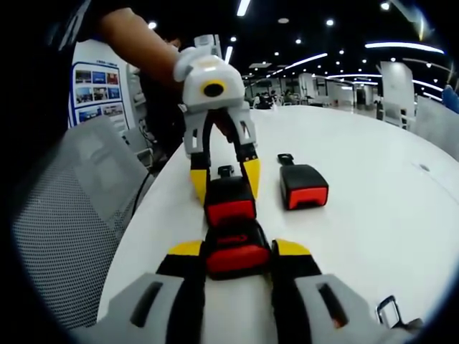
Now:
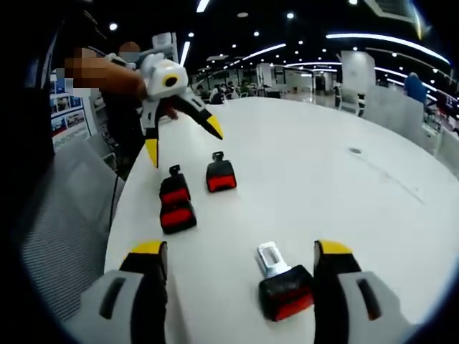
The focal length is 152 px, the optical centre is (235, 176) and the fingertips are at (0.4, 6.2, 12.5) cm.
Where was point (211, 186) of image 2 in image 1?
[292, 201]
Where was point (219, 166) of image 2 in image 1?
[301, 171]
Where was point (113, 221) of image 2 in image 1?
[132, 219]
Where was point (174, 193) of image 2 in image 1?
[232, 204]
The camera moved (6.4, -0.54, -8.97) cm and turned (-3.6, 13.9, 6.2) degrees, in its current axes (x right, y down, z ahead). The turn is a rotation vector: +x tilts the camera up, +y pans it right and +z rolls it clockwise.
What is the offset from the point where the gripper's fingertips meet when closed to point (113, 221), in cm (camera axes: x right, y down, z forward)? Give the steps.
In image 1: (132, 219)
Lens distortion: too large to triangulate
Depth by eye ~ 21.7 cm
Right of the camera ~ -23.9 cm
Down from the camera ~ 8.9 cm
Offset = (right, down, depth) - fingertips = (-23.9, 8.9, 21.7) - (0.4, 6.2, 12.5) = (-24.3, 2.7, 9.2) cm
Would closing now pinch that exact spot? no
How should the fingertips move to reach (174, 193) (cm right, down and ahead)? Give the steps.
In image 1: (232, 204)
Lens distortion: too large to triangulate
Depth by eye ~ 22.5 cm
Right of the camera ~ -9.6 cm
Down from the camera ~ 2.7 cm
Offset = (right, down, depth) - fingertips = (-9.6, 2.7, 22.5) - (0.4, 6.2, 12.5) = (-10.0, -3.5, 10.0) cm
Would closing now pinch that exact spot? no
